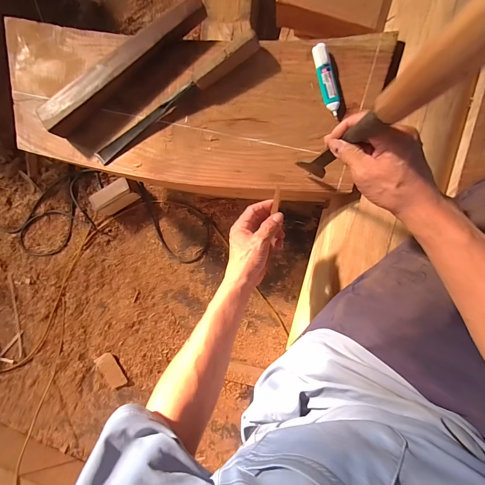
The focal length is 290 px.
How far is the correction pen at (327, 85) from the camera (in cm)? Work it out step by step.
Edge pixels: (318, 43), (336, 118)
True size across the view ~ 12.8 cm
Size in pixels = sqrt((336 - 318)**2 + (118 - 43)**2) = 77 px
Distance from the camera = focal length * true size / size in pixels = 290 * 12.8 / 77 = 48.2 cm
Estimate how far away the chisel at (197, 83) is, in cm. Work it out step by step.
Edge pixels: (96, 157), (256, 37)
True size across the view ~ 34.9 cm
Size in pixels = sqrt((256 - 96)**2 + (157 - 37)**2) = 200 px
Distance from the camera = focal length * true size / size in pixels = 290 * 34.9 / 200 = 50.6 cm
